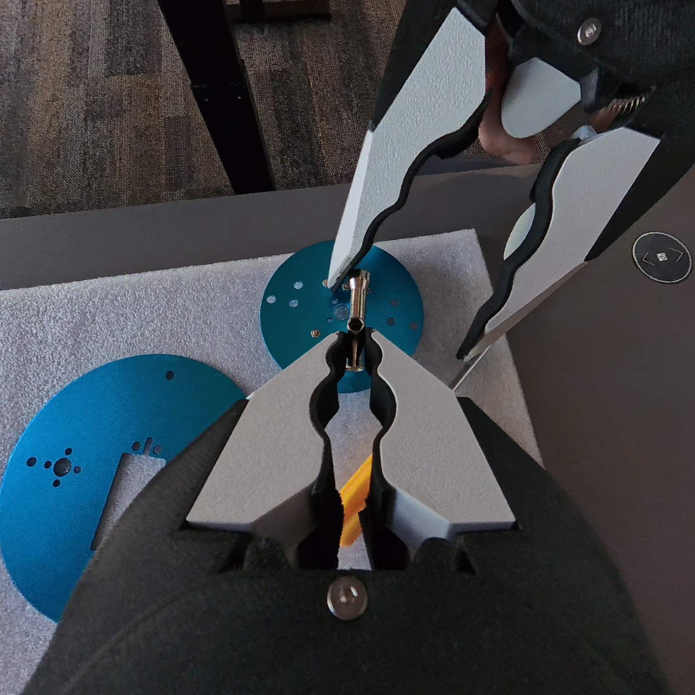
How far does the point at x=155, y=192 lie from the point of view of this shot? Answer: Approximately 108.2 cm.
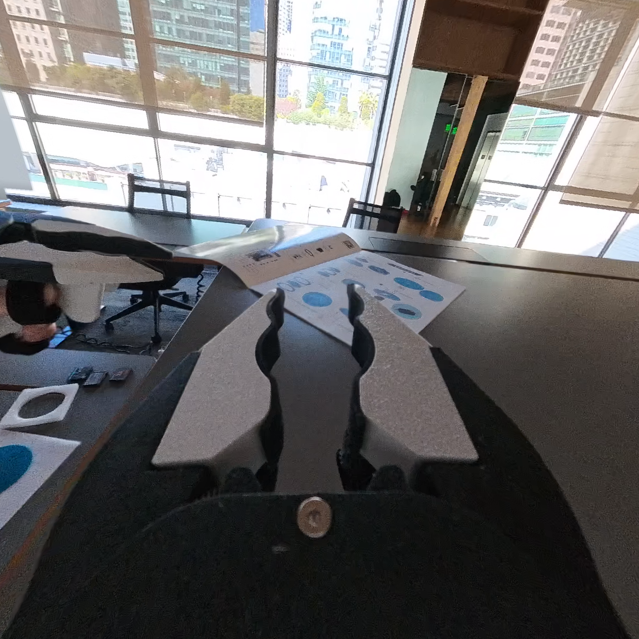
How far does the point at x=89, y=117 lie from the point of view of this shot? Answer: Approximately 300.0 cm.
